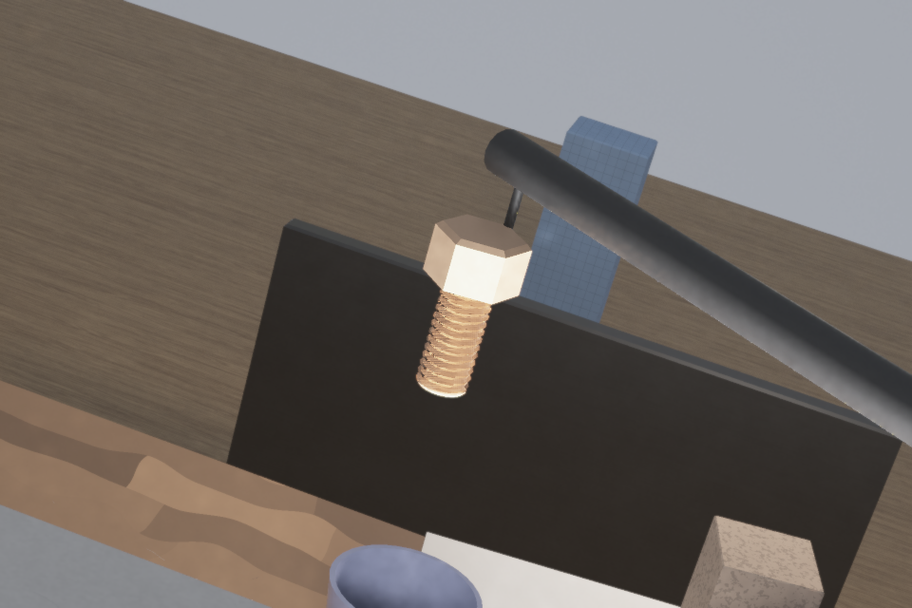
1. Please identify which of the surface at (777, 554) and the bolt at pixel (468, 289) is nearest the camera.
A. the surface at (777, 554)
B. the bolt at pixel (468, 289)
B.
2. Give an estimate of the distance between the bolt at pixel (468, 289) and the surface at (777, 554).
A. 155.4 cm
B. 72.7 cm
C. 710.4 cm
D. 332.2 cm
B.
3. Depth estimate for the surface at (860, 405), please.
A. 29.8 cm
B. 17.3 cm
A.
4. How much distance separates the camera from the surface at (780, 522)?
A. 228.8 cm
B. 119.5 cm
A.
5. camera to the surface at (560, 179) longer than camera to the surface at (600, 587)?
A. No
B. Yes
A.
